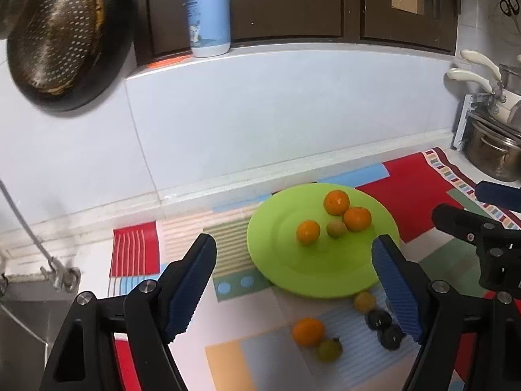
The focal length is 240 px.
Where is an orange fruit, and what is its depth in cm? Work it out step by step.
Pixel: (335, 202)
Edge pixels: (323, 202), (349, 202)
Span in pixels = 349 - 323 = 26 px
True span ~ 4.0 cm
Distance from the camera = focal length * true span / span in pixels = 240 * 4.0 / 26 = 36.9 cm
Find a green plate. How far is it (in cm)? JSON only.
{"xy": [331, 268], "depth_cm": 29.9}
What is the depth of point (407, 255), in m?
0.31
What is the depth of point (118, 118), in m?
0.27
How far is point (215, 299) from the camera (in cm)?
26.4
